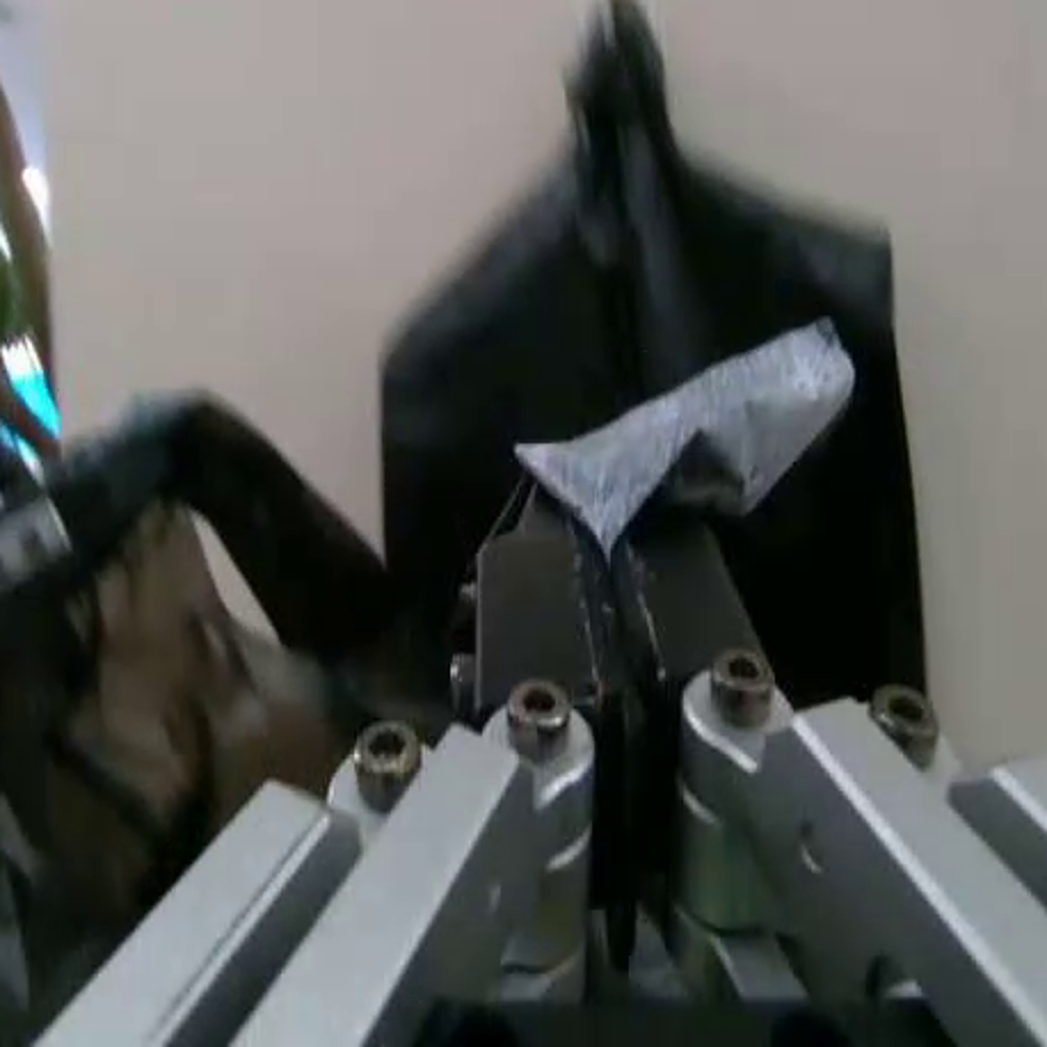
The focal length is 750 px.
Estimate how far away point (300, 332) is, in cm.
59.1
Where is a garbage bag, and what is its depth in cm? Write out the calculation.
Position in the image: (641, 268)
Opposite edges: (381, 364), (893, 340)
Apparent size = √((893 - 381)² + (364 - 340)²) = 513 px
Real size ≈ 30.4 cm
Depth = focal length · real size / apparent size = 750 · 30.4 / 513 = 44.4 cm
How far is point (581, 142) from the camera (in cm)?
47.0
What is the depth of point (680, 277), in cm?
44.6
